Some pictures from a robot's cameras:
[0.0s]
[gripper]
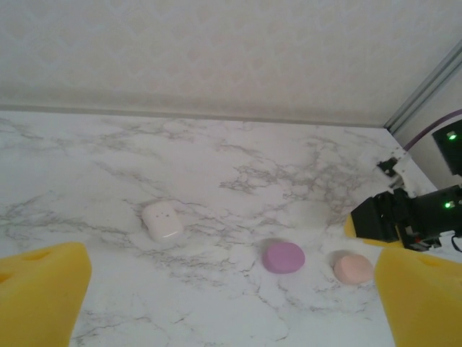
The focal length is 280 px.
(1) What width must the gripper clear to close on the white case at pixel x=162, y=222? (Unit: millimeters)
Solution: 44 mm.
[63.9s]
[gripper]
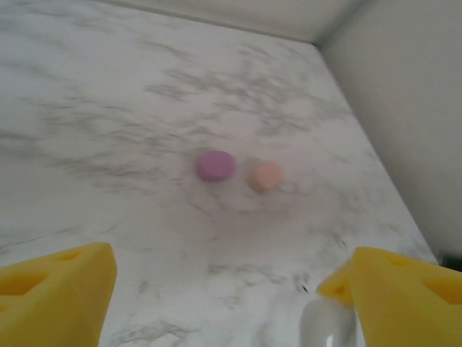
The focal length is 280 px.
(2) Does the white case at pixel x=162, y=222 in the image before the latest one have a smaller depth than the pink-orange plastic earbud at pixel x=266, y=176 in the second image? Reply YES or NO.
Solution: YES.
